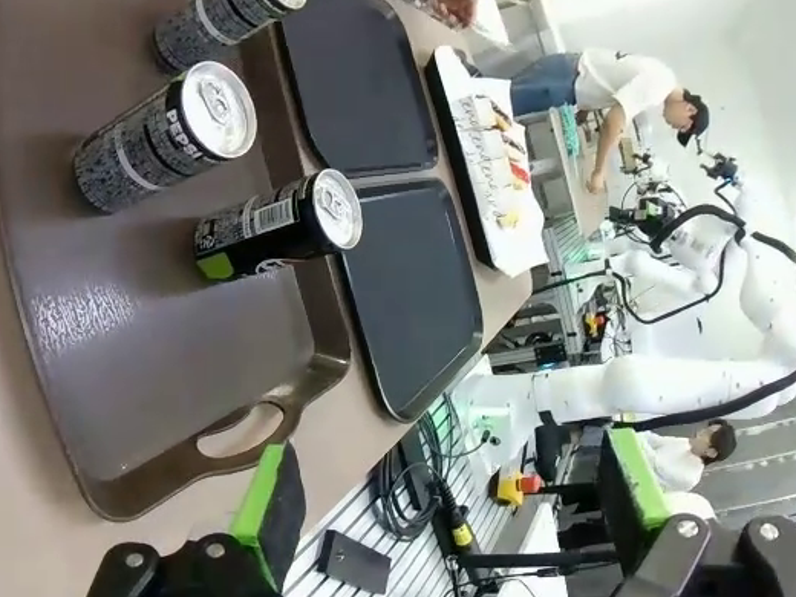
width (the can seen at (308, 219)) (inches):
1.8
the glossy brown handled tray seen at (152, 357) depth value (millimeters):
326
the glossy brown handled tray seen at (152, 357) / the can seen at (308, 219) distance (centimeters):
13.6
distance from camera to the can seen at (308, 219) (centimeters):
31.8
